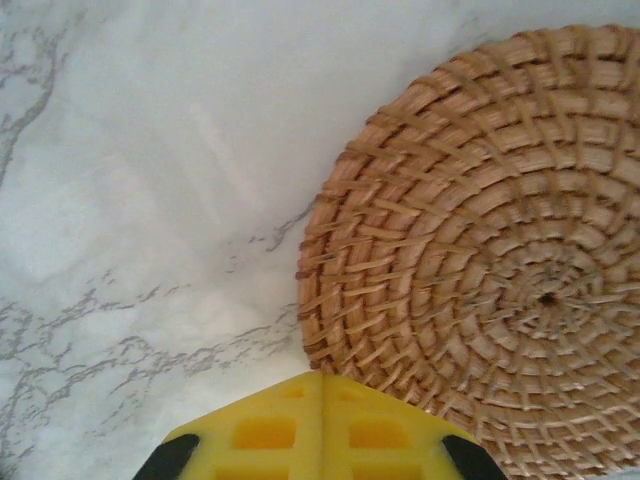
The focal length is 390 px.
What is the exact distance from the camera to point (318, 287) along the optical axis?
0.089m

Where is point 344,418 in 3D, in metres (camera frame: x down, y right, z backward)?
(0.031, 0.004, -0.070)

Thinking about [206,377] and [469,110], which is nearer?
[469,110]

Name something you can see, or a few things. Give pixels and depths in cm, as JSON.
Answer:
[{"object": "woven coaster", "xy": [500, 250], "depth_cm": 8.4}]

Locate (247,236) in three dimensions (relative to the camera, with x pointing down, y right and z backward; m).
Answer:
(-0.002, -0.017, -0.090)

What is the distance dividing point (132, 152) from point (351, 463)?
0.075 meters

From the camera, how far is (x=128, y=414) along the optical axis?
0.107 metres

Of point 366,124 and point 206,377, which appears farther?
point 206,377

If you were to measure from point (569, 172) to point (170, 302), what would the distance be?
0.093 m

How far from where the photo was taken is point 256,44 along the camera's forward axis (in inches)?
3.08

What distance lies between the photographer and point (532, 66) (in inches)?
2.91

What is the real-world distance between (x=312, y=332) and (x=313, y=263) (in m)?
0.017

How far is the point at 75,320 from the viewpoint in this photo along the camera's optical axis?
9.9 cm

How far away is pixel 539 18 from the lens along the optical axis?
0.245 feet

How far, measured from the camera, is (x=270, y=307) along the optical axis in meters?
0.095

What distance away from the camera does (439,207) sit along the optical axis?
82 mm

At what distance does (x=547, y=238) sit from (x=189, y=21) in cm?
8.6
